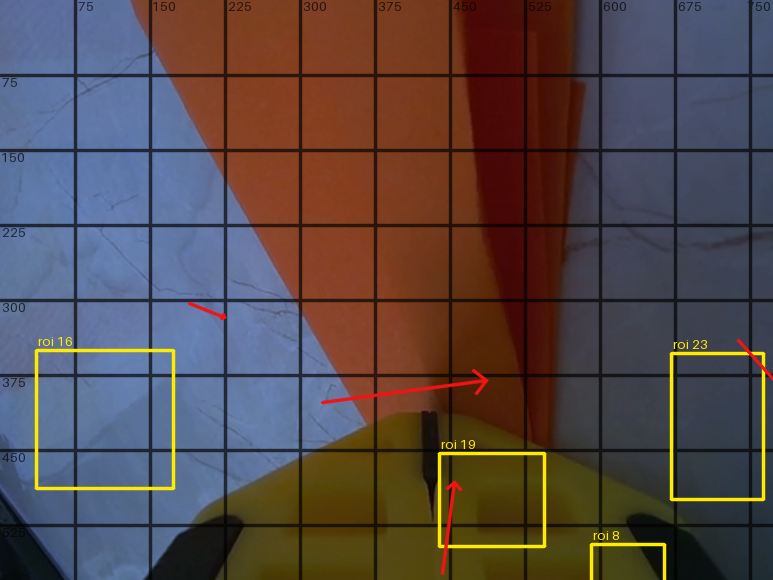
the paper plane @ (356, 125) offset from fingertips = left: 1.1 centimetres, up: 4.8 centimetres, forward: 1.1 centimetres
